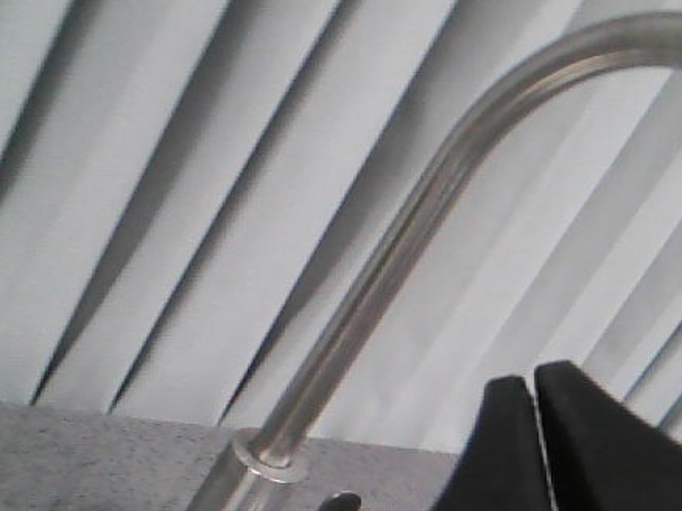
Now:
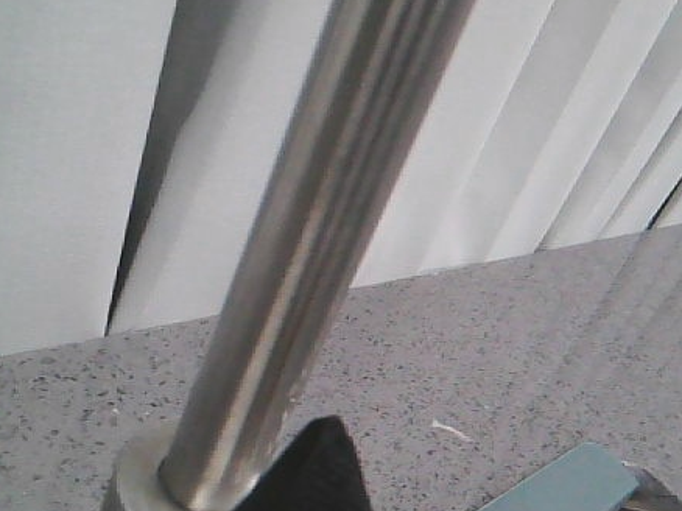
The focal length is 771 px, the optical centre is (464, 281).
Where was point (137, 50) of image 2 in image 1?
[277, 270]
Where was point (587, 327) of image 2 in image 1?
out of view
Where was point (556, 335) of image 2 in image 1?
out of view
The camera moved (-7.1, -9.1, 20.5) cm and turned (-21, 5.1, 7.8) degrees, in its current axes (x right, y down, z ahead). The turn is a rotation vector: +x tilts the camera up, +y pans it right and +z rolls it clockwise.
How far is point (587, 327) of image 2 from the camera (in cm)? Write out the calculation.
In image 1: out of view, so can't triangulate
Estimated depth ≈ 53.8 cm
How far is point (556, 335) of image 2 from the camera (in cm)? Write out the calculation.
In image 1: out of view, so can't triangulate
Estimated depth ≈ 50.9 cm
